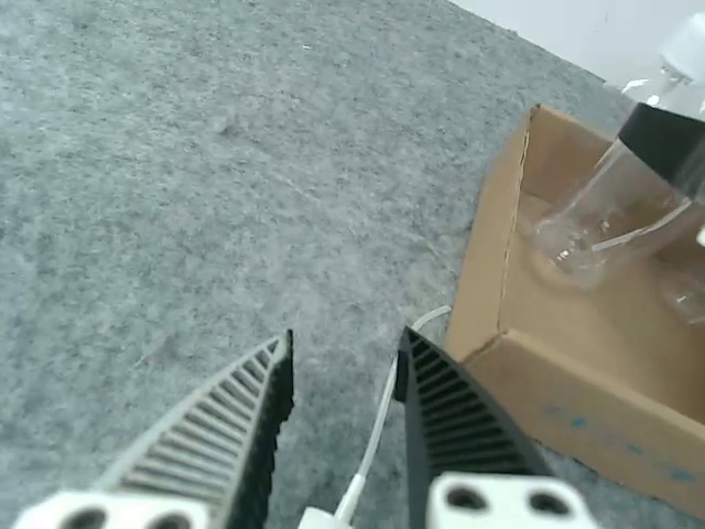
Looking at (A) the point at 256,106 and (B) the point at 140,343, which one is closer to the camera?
(B) the point at 140,343

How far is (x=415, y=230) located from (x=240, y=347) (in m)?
0.116

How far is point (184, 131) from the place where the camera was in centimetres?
26.7

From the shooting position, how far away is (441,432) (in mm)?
107

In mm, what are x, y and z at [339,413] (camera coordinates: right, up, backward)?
(-4, -59, -205)

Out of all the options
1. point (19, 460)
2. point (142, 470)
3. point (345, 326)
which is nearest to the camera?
point (142, 470)

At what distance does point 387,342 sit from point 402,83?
21.5cm

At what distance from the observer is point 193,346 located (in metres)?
0.201

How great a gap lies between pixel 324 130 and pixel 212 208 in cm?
10.0

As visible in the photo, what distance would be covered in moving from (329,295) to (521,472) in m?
0.150

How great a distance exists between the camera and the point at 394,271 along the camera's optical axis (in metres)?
0.251

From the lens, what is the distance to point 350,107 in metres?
0.329

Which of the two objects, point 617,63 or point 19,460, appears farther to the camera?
point 617,63

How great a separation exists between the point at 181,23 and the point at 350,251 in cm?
19.9

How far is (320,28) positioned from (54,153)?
216 mm

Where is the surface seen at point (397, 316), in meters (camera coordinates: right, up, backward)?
(0.023, -0.022, -0.236)

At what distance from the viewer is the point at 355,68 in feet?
1.159

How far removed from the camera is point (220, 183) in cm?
25.2

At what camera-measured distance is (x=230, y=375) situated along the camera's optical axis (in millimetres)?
118

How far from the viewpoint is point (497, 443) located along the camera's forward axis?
0.329 ft

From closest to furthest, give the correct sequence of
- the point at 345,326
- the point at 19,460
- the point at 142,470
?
the point at 142,470
the point at 19,460
the point at 345,326

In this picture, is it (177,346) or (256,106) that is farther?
(256,106)

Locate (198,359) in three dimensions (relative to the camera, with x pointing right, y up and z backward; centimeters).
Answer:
(-6.0, -3.6, -19.9)
